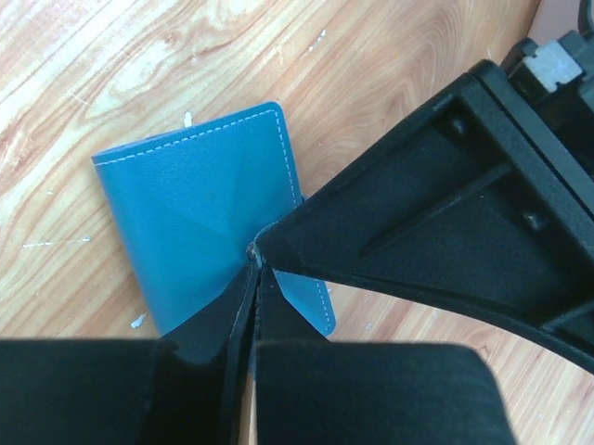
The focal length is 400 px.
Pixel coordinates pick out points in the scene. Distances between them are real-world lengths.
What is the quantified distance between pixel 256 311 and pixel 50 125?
9.8 cm

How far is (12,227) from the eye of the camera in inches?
5.14

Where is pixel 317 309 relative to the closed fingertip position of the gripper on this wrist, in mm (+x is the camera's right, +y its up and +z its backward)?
(24, -18, -22)

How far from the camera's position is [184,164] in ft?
0.428

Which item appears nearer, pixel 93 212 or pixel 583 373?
pixel 93 212

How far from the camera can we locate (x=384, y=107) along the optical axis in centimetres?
20.9

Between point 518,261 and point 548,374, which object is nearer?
point 518,261

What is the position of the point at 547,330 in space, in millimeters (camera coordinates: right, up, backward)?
(63, -27, -105)

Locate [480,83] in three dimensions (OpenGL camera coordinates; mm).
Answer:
(43, 33, -97)

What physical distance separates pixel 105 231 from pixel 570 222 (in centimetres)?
14.5

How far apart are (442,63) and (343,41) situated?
2.72 inches

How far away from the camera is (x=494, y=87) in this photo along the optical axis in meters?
0.096

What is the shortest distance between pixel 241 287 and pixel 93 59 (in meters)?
0.096

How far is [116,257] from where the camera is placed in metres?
0.151

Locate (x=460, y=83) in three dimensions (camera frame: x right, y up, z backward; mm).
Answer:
(40, 34, -99)

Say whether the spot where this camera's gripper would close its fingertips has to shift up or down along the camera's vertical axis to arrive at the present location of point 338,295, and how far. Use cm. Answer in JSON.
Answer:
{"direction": "down", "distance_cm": 2.0}

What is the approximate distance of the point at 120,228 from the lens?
0.134m

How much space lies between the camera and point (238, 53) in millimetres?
162

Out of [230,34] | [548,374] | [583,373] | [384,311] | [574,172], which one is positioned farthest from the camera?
[583,373]

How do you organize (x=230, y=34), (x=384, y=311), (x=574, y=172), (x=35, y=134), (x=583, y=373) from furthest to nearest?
(x=583, y=373) → (x=384, y=311) → (x=230, y=34) → (x=35, y=134) → (x=574, y=172)

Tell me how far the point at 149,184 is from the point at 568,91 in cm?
11.4

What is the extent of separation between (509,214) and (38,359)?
11.1cm

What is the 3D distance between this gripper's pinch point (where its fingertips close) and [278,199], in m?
0.028

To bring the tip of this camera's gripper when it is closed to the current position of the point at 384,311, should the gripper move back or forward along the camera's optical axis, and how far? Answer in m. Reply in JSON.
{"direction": "forward", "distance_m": 0.089}

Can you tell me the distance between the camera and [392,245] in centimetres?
12.3

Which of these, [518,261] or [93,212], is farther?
[93,212]

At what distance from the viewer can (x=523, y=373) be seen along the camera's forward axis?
34.3 centimetres
